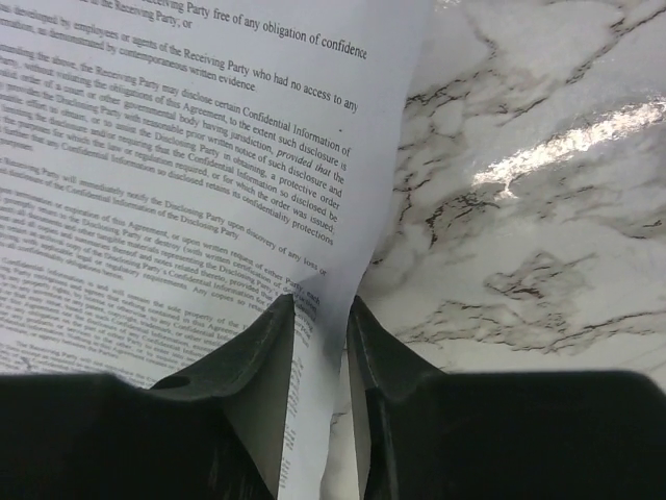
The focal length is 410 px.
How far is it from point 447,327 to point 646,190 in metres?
0.08

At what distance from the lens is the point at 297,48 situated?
12.4cm

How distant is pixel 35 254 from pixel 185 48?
0.11 metres

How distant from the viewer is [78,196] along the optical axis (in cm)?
15.4

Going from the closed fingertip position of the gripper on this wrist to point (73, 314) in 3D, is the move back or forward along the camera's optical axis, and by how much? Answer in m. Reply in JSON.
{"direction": "forward", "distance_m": 0.026}

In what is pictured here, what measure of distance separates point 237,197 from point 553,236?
11.0 cm

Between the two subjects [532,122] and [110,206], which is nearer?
[532,122]

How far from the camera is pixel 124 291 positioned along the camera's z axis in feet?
0.55

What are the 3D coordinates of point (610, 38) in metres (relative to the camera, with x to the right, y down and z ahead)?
(0.076, -0.059, 0.111)

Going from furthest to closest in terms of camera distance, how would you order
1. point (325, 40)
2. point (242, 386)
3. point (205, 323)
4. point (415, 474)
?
point (205, 323), point (325, 40), point (242, 386), point (415, 474)

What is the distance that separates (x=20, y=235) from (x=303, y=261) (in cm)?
11.7

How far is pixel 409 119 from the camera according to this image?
0.430 ft

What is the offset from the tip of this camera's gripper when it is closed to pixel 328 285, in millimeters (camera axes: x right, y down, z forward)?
(3, -7, 6)

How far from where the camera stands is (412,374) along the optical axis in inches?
3.12

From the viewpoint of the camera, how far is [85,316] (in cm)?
17.4

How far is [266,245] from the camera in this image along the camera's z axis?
15.1 cm

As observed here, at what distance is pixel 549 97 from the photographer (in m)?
0.12

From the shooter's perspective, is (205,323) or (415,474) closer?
(415,474)

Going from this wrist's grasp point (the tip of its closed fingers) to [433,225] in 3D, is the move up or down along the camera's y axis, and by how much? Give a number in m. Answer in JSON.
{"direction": "up", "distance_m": 0.029}

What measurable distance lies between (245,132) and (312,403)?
11.4cm

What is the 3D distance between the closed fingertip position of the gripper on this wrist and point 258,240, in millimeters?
33

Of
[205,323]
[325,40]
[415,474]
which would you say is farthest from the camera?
[205,323]

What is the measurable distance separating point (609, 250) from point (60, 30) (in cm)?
20.0

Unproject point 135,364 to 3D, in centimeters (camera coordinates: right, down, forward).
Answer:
(-9.0, 5.0, 18.1)

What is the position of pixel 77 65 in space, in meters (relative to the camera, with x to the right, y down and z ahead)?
(-0.090, -0.065, 0.140)

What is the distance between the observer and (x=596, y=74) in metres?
0.12

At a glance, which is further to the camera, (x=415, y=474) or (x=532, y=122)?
(x=532, y=122)
